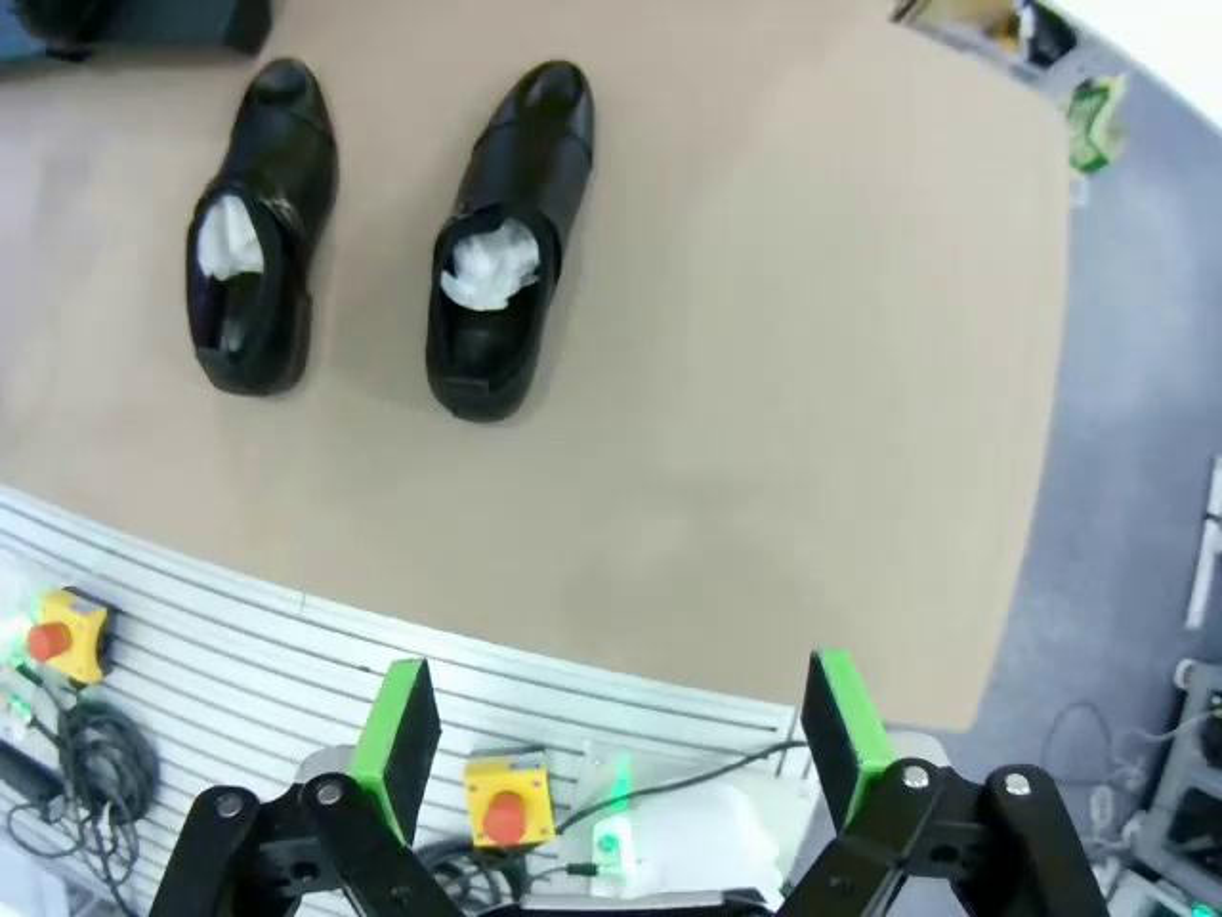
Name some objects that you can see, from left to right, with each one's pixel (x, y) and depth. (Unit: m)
- coiled black cable: [107, 767], 0.567 m
- crumpled white paper: [228, 243], 0.388 m
- black leather shoe: [249, 333], 0.391 m
- crumpled white paper: [489, 268], 0.421 m
- black leather shoe: [531, 163], 0.415 m

